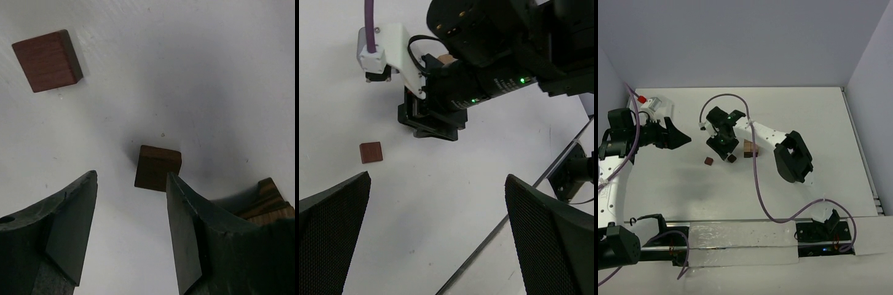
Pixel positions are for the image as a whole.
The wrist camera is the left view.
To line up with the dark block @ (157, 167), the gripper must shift right.
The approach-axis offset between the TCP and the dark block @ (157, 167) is 1.5 centimetres.
